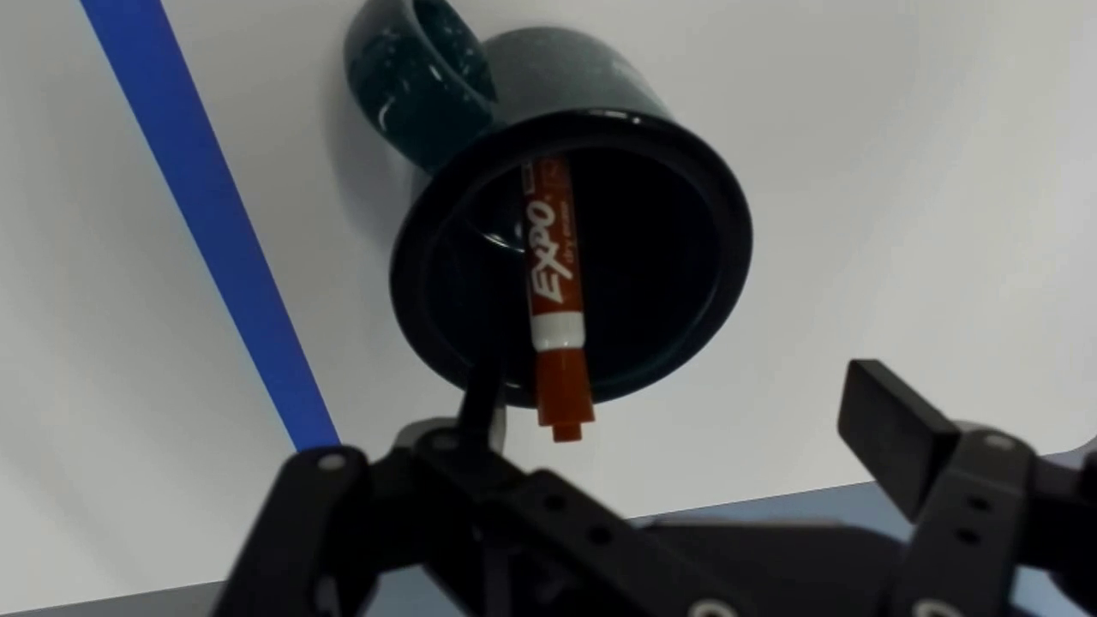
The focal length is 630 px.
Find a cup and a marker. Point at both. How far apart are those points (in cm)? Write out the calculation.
Cup: at (566, 74), depth ~ 17.5 cm
Marker: at (555, 256), depth ~ 19.4 cm
Offset across the image ~ 4.9 cm
Depth offset = 19.4 - 17.5 = 1.9 cm
Total distance = sqrt(offset across the image**2 + depth offset**2) = sqrt(4.9**2 + 1.9**2) = 5.3 cm
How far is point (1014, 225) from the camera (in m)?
0.307
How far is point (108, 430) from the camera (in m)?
0.318
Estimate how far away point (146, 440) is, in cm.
32.5
